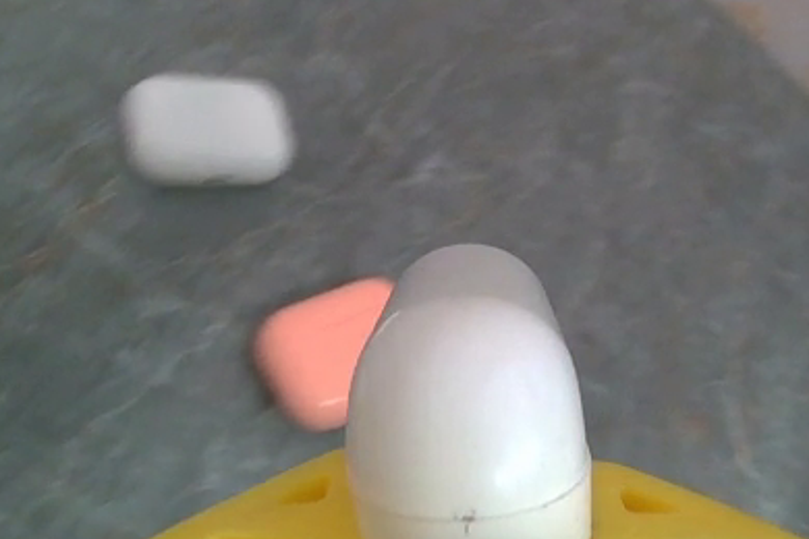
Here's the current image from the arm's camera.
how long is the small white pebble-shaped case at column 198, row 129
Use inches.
2.4 in
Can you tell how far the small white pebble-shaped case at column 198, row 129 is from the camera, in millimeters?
299 mm
